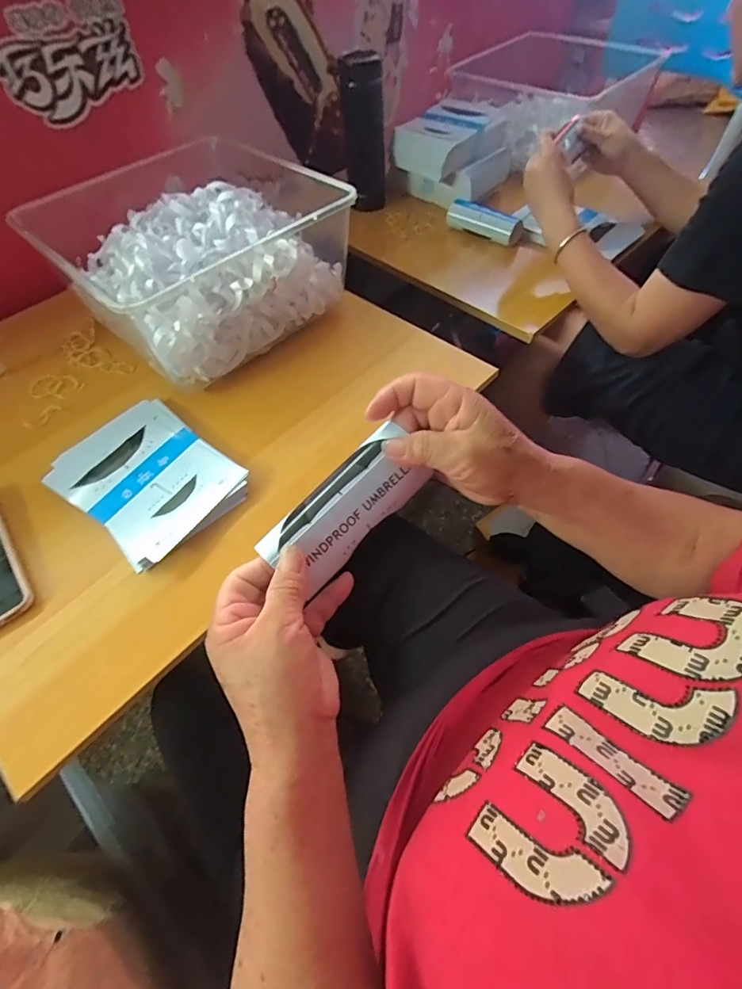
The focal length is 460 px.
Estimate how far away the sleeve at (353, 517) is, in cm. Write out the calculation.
Edges: (411, 415), (264, 562)
Physical size ≈ 13.3 cm
Apparent size = sqrt((411 - 264)^2 + (562 - 415)^2) = 208 px
Distance = focal length * physical size / apparent size = 460 * 13.3 / 208 = 29.4 cm
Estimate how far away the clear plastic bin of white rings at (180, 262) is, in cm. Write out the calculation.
Edges: (6, 218), (349, 218)
Physical size ≈ 42.9 cm
Apparent size = 349 - 6 = 343 px
Distance = focal length * physical size / apparent size = 460 * 42.9 / 343 = 57.5 cm
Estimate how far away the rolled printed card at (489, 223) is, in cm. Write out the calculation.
Edges: (447, 210), (521, 235)
Physical size ≈ 13.1 cm
Apparent size = sqrt((521 - 447)^2 + (235 - 210)^2) = 78 px
Distance = focal length * physical size / apparent size = 460 * 13.1 / 78 = 77.3 cm
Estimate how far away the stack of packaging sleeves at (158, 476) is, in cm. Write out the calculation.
Edges: (95, 431), (200, 531)
Physical size ≈ 14.9 cm
Apparent size = sqrt((200 - 95)^2 + (531 - 431)^2) = 145 px
Distance = focal length * physical size / apparent size = 460 * 14.9 / 145 = 47.3 cm
